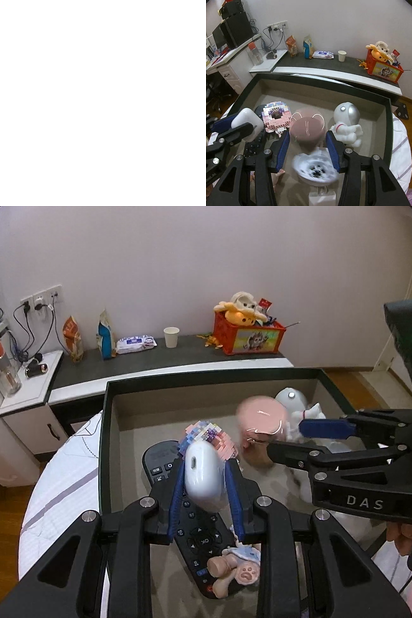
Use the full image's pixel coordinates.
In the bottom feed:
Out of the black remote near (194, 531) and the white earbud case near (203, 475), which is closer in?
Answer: the white earbud case
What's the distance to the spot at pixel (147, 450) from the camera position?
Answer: about 17.3 cm
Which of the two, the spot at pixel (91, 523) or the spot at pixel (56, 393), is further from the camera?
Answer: the spot at pixel (56, 393)
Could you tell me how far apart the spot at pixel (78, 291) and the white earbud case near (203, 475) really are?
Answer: about 98.8 cm
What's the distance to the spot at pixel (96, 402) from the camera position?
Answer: about 70.6 cm
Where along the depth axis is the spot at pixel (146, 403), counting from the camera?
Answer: about 20.6 cm
